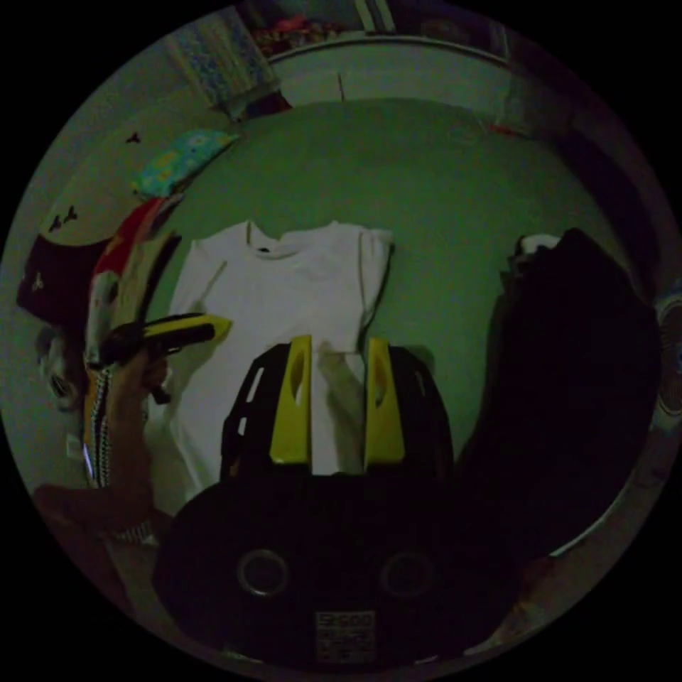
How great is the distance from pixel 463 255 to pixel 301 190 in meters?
0.34

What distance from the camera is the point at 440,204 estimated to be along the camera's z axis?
261 mm

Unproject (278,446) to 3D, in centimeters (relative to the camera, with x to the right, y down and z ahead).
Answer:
(-2.4, 3.5, 6.4)

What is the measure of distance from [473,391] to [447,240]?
0.696 ft

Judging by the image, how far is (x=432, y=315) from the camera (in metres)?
0.23

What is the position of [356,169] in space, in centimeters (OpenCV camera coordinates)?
(2.5, -38.4, 32.5)

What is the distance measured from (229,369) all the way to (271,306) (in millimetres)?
109

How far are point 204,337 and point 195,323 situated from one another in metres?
0.02

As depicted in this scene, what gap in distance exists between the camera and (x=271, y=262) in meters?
0.28

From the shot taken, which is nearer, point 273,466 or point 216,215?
point 273,466

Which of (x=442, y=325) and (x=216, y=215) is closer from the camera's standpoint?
(x=442, y=325)

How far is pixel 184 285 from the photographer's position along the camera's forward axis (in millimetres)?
330

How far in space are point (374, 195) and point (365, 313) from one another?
0.800 feet

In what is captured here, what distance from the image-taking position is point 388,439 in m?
0.07

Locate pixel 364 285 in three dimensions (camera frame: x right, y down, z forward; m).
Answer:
(0.022, -0.075, 0.229)

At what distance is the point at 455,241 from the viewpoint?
0.24 m

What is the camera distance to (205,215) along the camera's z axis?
0.40 meters

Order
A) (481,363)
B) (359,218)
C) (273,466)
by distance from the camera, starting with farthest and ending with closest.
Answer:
(359,218) > (481,363) > (273,466)

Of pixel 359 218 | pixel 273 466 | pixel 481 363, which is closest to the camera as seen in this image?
pixel 273 466

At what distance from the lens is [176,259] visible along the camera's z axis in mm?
381

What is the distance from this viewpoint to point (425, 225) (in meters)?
0.26

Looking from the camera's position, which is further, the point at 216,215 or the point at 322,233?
the point at 216,215

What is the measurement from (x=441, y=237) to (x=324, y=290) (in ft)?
0.62
